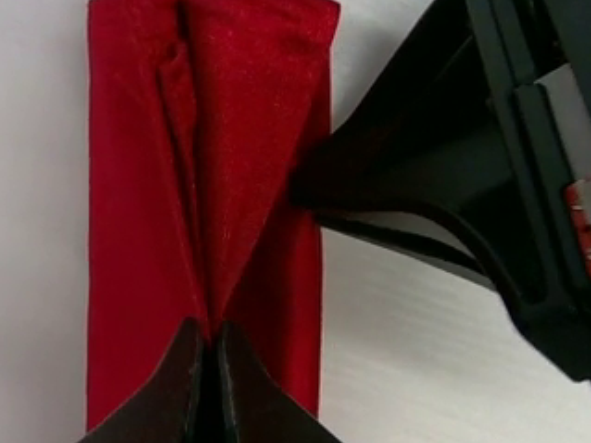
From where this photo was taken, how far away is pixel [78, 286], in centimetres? 23.2
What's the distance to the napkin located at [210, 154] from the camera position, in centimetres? 14.5
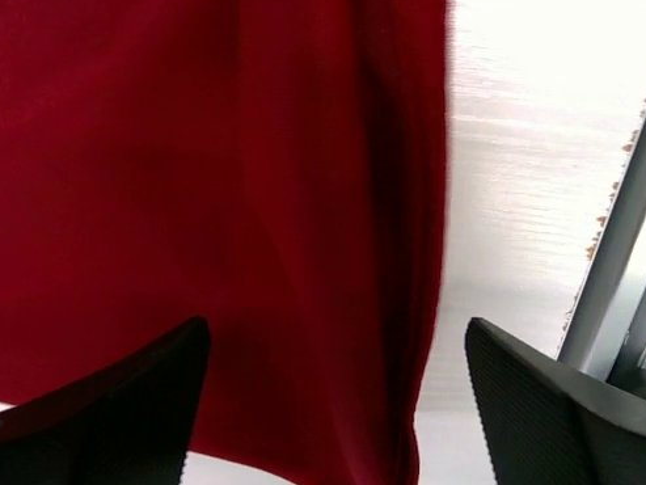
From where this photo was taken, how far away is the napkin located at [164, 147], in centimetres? 13.8
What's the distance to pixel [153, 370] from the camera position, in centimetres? 11.0
